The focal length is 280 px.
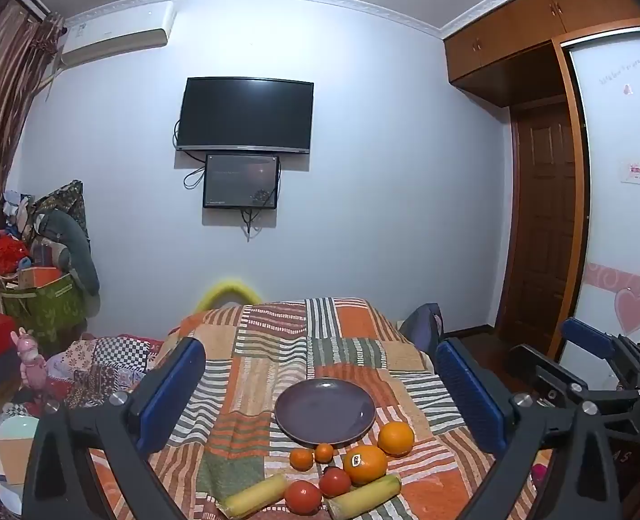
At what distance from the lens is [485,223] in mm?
1915

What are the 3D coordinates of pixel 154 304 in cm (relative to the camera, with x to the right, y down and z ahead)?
(-96.7, 25.8, 140.5)

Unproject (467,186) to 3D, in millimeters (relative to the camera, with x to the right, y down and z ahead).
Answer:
(1103, -549, 1808)

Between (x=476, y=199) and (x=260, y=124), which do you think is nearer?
(x=260, y=124)

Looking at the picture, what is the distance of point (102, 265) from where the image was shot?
1.273m

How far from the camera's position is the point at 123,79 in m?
1.090

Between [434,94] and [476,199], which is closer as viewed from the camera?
[434,94]

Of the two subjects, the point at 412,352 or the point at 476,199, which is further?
the point at 476,199

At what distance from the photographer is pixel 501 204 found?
1.943 meters

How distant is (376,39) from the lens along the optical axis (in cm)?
143.1

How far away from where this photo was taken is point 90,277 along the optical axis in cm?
118.2

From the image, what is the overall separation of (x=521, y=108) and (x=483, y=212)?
1.008m

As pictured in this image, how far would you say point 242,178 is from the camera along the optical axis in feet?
4.424

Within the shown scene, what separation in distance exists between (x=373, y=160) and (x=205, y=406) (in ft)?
5.056

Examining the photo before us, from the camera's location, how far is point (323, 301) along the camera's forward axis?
0.985m

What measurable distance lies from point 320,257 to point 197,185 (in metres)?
0.814

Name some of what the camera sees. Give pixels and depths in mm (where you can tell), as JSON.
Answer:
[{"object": "cloth-covered table", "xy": [275, 330], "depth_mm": 770}, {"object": "sticker", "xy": [356, 460], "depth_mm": 315}, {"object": "wooden door", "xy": [541, 222], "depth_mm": 1584}, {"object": "pink toy", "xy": [32, 362]}, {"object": "empty purple plate", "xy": [325, 411], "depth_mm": 489}, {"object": "TV", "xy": [245, 116], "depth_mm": 1290}]

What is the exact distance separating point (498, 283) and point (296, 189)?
6.074 feet
